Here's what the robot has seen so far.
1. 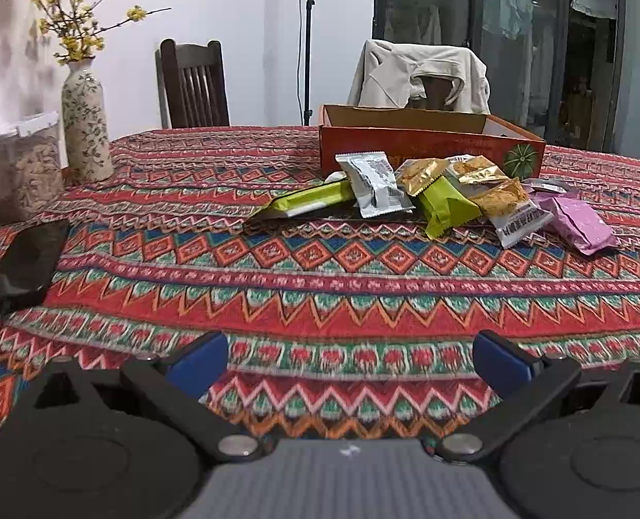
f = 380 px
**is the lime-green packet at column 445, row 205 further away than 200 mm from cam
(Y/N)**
Y.

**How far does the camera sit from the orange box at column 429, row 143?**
Approx. 470 mm.

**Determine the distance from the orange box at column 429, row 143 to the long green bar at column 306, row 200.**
Approx. 210 mm.

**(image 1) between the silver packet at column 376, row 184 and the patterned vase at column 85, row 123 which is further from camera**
The patterned vase.

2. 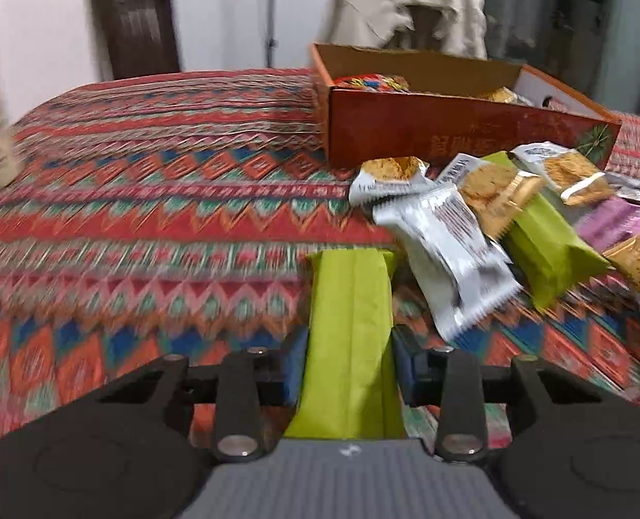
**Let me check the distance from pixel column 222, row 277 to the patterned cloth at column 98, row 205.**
Approx. 142 mm.

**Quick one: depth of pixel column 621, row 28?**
Approx. 1499 mm.

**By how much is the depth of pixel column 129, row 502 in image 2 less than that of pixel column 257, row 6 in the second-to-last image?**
1540 mm.

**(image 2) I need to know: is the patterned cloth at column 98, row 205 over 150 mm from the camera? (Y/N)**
Y.

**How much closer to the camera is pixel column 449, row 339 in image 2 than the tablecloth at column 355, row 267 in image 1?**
121 mm.

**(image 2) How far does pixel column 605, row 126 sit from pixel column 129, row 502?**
Approx. 449 mm.

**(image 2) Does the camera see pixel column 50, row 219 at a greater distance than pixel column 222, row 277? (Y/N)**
Y.

